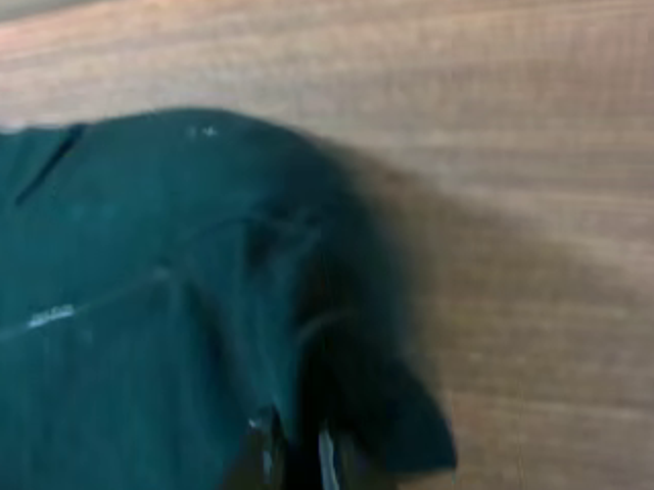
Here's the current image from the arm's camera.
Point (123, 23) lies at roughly 12 inches from the camera.
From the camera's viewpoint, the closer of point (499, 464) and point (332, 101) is point (499, 464).
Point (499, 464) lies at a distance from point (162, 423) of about 4 inches.
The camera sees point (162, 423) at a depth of 9 inches.
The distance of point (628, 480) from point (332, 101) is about 6 inches.
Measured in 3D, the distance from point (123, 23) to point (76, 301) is 5 inches.
